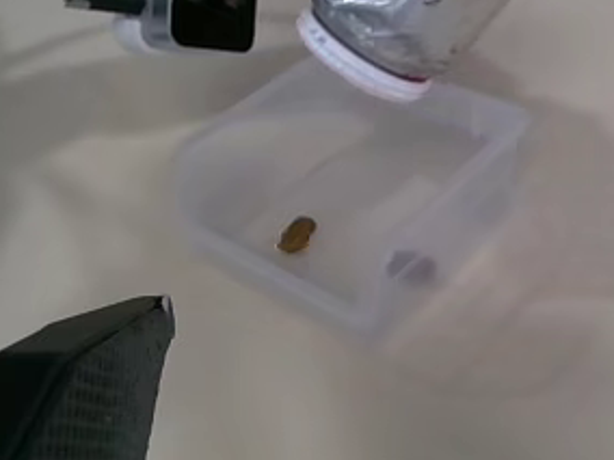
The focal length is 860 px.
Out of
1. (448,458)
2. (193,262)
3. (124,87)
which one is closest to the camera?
(448,458)

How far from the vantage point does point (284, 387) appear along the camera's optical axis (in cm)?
28.5

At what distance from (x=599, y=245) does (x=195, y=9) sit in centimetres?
17.1

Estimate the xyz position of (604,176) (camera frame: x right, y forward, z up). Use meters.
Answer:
(0.125, 0.348, 0.023)

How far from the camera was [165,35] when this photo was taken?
0.932 ft

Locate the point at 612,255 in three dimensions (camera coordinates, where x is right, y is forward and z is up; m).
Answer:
(0.116, 0.314, -0.010)

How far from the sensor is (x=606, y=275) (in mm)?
307

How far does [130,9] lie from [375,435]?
15.8 centimetres

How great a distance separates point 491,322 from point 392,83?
0.097 metres

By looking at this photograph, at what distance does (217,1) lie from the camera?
0.952 ft

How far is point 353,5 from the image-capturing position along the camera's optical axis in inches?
9.23

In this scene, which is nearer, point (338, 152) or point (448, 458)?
point (448, 458)

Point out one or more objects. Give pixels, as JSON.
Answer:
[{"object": "clear box", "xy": [483, 137]}]

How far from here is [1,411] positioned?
0.071 metres

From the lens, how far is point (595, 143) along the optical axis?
0.365m

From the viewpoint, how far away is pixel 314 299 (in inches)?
12.22

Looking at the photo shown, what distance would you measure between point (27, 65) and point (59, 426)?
422mm

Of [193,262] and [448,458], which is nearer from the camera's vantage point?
[448,458]
